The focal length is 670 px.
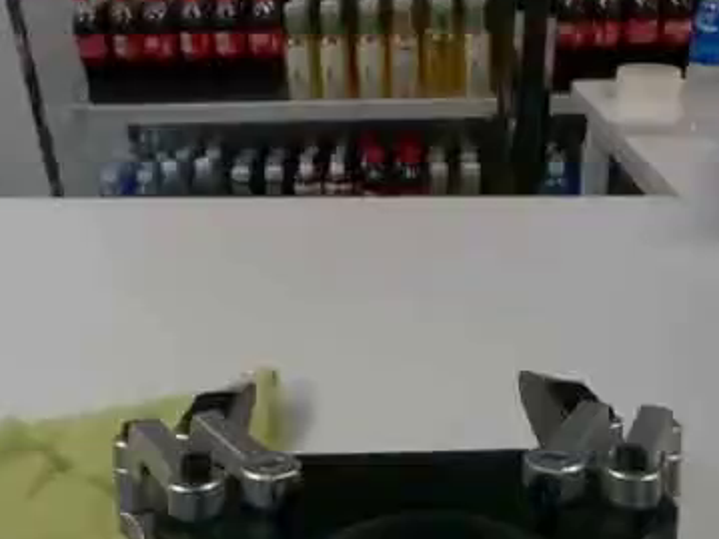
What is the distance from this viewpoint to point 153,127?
5.491ft

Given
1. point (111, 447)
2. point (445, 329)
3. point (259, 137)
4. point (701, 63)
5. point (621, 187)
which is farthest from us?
point (259, 137)

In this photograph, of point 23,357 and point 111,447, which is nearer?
point 111,447

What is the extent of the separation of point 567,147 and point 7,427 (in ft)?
4.306

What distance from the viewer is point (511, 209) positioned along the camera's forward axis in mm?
655

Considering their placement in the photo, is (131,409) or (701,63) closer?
(131,409)

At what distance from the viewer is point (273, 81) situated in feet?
4.556

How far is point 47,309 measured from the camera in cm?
51.4

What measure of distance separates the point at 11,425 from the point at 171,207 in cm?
34.0

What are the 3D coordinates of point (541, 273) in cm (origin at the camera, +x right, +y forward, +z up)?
(14.8, 53.5, -0.3)

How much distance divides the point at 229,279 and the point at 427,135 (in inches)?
42.09

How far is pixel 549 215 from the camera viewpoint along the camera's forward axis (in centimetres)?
64.1

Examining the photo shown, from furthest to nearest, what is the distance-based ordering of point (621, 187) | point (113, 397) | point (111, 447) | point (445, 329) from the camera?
1. point (621, 187)
2. point (445, 329)
3. point (113, 397)
4. point (111, 447)

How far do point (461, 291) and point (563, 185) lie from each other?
95.9 centimetres

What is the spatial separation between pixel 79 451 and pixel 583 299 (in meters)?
0.356

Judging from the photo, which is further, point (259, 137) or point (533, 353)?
point (259, 137)

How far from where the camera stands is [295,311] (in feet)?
1.633

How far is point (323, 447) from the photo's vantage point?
36.7cm

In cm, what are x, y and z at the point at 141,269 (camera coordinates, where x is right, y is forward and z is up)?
(-18.5, 56.7, 0.0)

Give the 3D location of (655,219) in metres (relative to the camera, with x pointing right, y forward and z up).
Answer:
(0.282, 0.622, 0.048)

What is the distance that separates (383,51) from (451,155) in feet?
0.972

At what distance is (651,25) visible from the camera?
1.280m

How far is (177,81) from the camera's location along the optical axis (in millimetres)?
1399
